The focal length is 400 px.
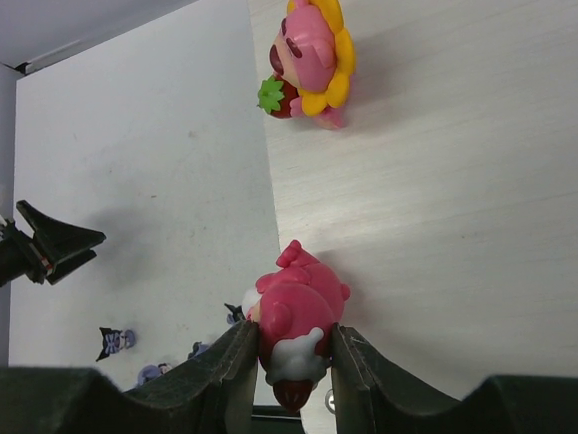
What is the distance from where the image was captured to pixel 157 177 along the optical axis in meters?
0.675

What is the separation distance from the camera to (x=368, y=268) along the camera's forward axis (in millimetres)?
178

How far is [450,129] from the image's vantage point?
0.544ft

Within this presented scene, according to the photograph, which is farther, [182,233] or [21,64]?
[21,64]

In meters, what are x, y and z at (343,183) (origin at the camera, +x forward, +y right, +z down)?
(0.184, 0.025, -0.016)

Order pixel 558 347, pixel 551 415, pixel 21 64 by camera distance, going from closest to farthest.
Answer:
pixel 551 415, pixel 558 347, pixel 21 64

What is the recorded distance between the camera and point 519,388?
31 millimetres

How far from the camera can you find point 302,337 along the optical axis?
124 mm

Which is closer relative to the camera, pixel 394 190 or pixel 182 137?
pixel 394 190

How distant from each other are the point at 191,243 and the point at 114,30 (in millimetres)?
436

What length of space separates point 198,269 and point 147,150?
0.229m

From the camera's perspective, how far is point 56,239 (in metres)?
0.526

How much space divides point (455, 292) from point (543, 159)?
0.063 m

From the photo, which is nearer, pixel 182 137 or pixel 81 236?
pixel 81 236

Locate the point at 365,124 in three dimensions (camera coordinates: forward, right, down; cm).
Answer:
(18.1, 3.5, -4.3)

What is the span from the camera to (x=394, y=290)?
172 millimetres

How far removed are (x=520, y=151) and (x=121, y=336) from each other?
27.43 inches

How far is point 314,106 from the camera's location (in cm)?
16.1

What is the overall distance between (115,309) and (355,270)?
642 mm

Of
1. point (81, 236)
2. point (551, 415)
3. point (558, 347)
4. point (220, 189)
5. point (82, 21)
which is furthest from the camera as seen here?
point (82, 21)

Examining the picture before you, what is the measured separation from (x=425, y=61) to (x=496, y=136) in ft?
0.148

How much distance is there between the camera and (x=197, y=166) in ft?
2.116

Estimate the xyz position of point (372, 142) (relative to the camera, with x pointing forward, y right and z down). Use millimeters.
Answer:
(179, 38, -34)
